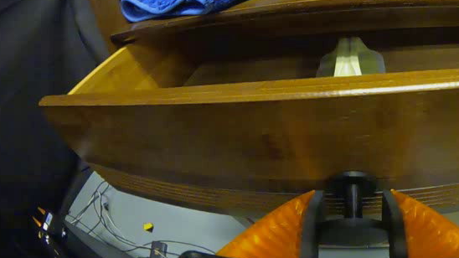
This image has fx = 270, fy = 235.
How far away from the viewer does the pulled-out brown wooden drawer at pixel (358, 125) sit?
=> About 10.5 centimeters.
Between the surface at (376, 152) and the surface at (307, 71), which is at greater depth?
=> Looks like the surface at (307, 71).
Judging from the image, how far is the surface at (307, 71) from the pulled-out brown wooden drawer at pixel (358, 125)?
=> Somewhere around 21.1 centimeters.
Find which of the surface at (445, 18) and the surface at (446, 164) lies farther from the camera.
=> That's the surface at (445, 18).
